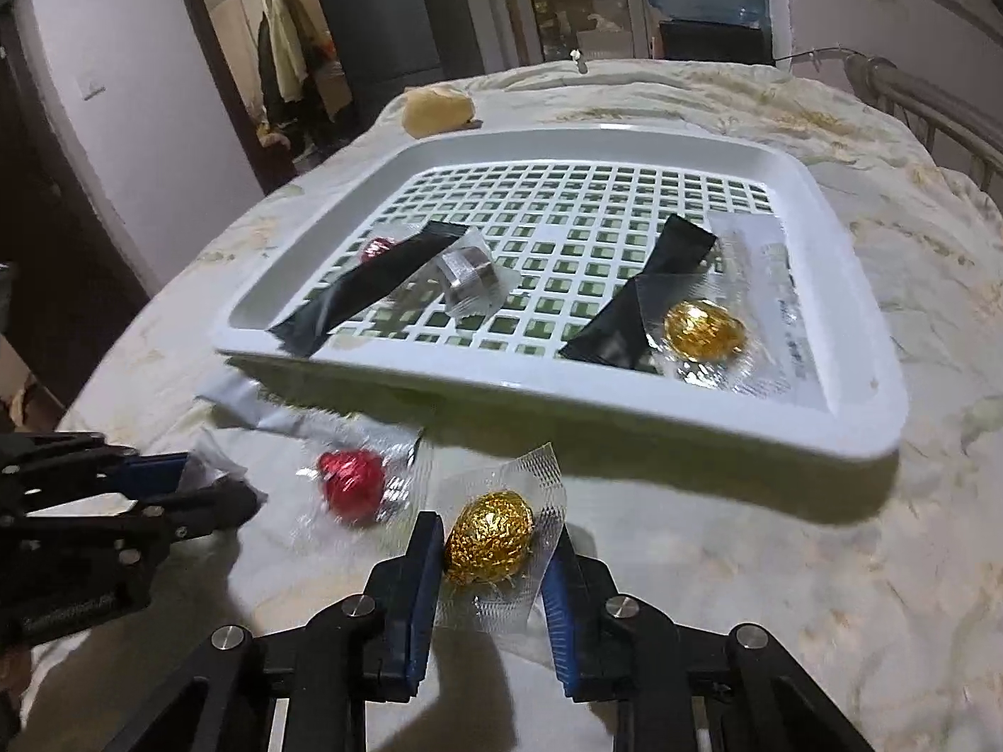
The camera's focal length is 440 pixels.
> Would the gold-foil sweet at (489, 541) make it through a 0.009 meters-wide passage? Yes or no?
No
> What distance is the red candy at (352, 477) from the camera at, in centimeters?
Close to 14.1 centimeters.
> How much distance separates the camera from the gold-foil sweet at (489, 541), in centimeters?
Around 10.6 centimeters.
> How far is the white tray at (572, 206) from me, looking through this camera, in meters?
The camera is 0.237 meters from the white tray at (572, 206).
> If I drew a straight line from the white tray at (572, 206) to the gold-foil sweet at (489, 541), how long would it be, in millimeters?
Roughly 210 millimeters.
